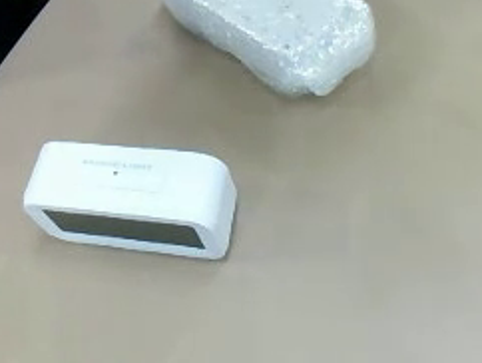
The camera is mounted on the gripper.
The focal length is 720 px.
| physical length of the plain white rectangular clock (millimetres) | 138 |
| the plain white rectangular clock distance from viewpoint (millimetres) | 450 |
